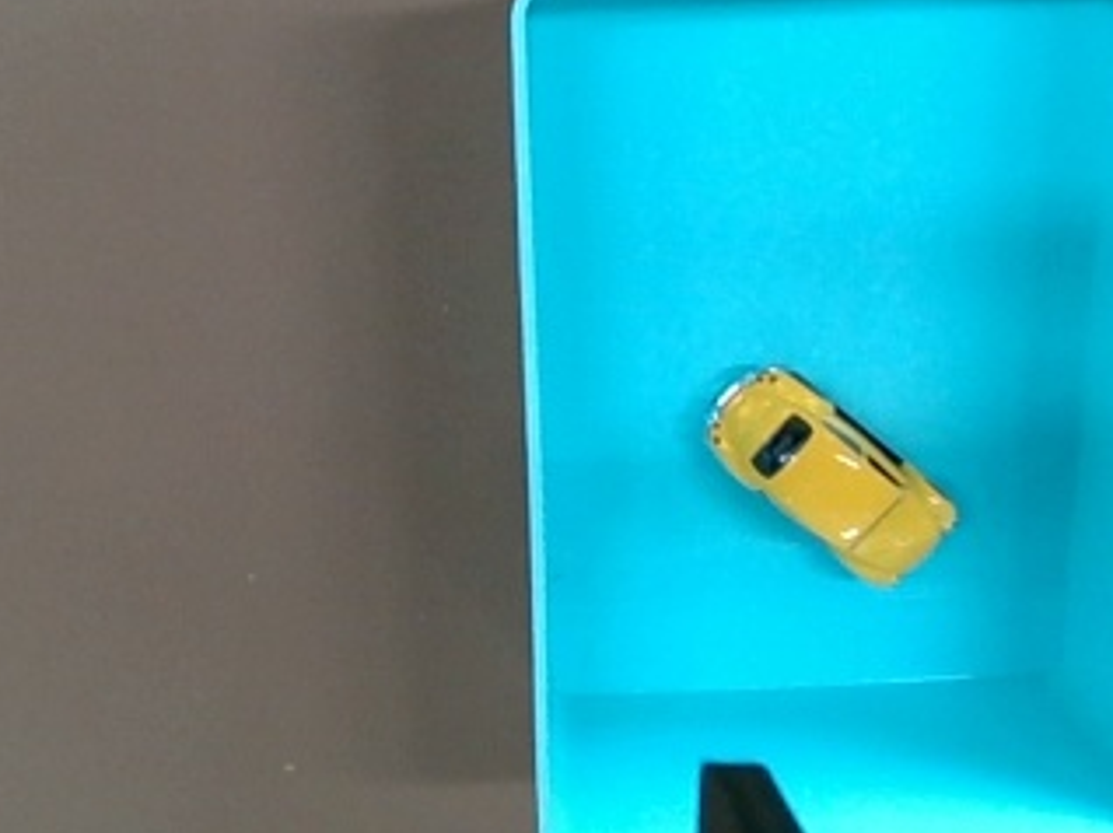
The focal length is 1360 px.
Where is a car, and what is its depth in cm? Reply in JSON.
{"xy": [831, 477], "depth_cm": 51.5}
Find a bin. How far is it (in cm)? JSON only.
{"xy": [743, 229], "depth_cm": 52.9}
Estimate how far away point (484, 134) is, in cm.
52.2
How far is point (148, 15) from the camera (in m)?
0.51
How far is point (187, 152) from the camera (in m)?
0.53
